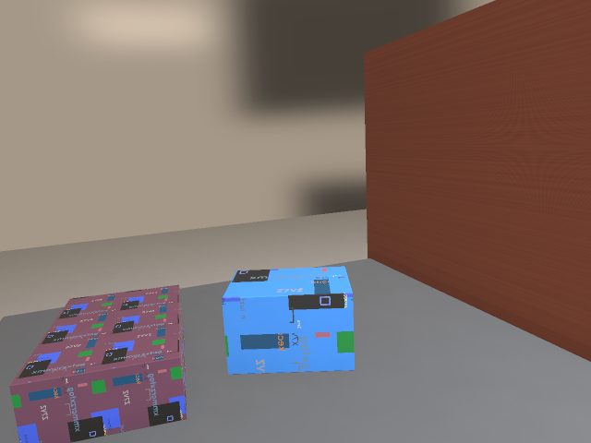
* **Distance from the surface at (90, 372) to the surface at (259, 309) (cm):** 19
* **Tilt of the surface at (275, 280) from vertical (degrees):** 90
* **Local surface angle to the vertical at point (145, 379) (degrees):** 0
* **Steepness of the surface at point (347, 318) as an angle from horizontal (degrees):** 90
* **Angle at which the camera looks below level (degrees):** 11
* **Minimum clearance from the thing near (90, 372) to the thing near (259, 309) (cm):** 5
